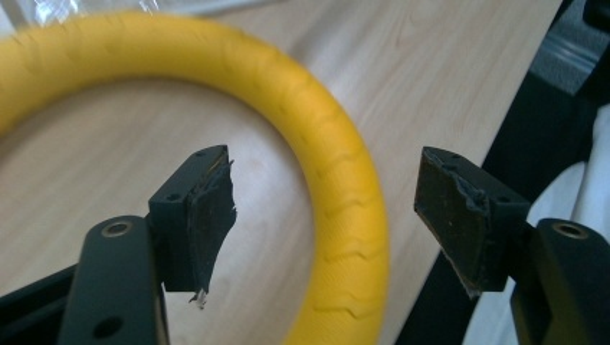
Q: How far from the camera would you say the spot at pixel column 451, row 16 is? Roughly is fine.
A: That's 0.28 metres.
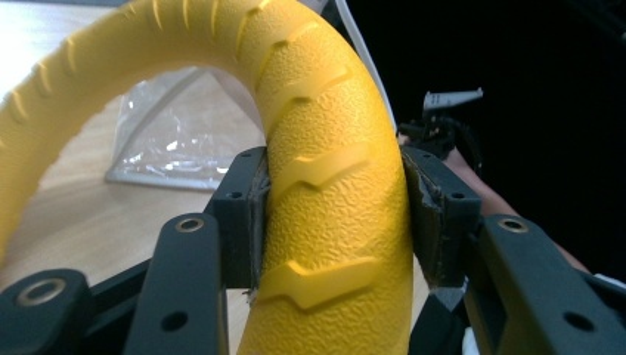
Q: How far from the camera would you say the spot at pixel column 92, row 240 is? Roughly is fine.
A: That's 0.26 metres.
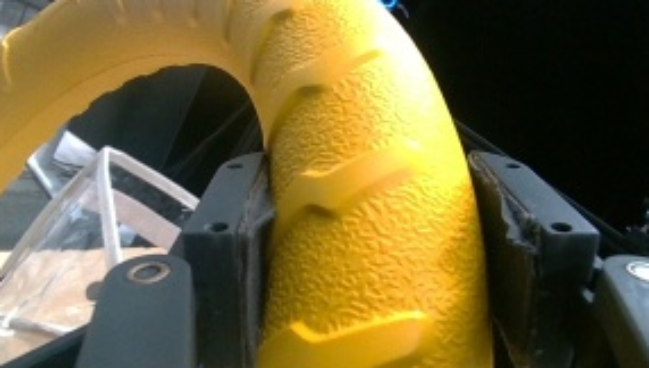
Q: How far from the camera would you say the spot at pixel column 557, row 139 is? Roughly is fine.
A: That's 1.21 metres.
